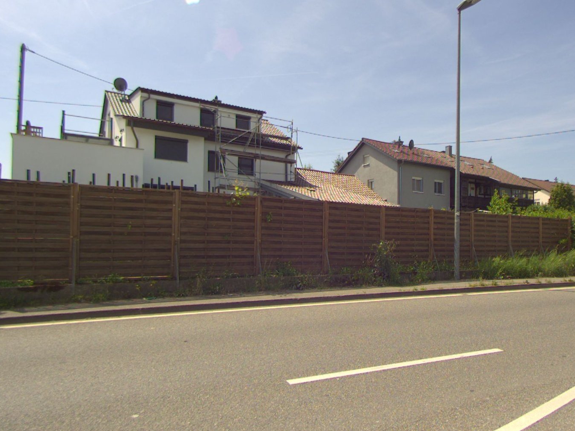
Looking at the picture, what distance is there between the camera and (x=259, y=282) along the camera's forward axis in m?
9.62

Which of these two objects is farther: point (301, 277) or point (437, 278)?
point (437, 278)

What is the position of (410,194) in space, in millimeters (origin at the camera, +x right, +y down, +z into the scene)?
(10802, -1788, 36412)

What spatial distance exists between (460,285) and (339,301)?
386 centimetres

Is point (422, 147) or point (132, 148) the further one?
point (422, 147)

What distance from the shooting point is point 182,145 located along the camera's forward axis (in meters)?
23.6

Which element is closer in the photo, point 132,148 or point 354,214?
point 354,214

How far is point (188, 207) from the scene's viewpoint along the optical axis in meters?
9.31

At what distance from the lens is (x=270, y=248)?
10.2m

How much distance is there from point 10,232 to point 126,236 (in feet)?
6.30

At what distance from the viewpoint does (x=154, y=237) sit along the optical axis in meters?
9.00

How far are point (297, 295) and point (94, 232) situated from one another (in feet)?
13.6

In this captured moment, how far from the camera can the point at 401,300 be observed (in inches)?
346

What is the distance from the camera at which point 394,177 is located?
35.7m

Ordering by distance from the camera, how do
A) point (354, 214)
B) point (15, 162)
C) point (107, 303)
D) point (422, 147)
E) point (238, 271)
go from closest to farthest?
point (107, 303) < point (238, 271) < point (354, 214) < point (15, 162) < point (422, 147)

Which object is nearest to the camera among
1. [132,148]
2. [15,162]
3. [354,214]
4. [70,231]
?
[70,231]

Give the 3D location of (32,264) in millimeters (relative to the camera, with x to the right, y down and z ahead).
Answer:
(-4654, 860, 8051)

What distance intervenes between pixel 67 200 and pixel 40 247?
0.96 meters

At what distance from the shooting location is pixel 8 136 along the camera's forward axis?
17678 millimetres

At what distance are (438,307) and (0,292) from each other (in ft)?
25.7

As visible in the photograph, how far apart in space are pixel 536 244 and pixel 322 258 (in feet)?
30.8

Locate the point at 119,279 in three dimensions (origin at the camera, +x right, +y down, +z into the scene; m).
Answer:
(-3.26, 1.20, 8.45)

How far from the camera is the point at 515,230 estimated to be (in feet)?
47.5
